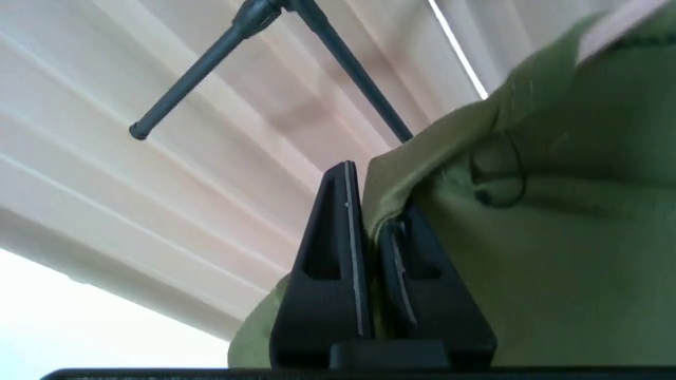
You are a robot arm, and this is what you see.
Report the depth difference of pixel (x=346, y=146) with respect to pixel (x=222, y=86). Reply in plain English.
=> Around 5.5 in deeper.
Distance between pixel (x=222, y=86) and pixel (x=53, y=65) please
Reply in plain English.
=> That's roughly 12.7 in.
Determine whether pixel (x=545, y=34) is positioned at a distance of less than 59 in from the camera. Write 1 for yes and 0 for no.
=> 1
Say the depth of pixel (x=53, y=65). Reply in plain English.
=> Estimated at 26.1 in.
depth from camera for pixel (x=168, y=69)
Reply in plain English.
=> I'd estimate 26.7 in.
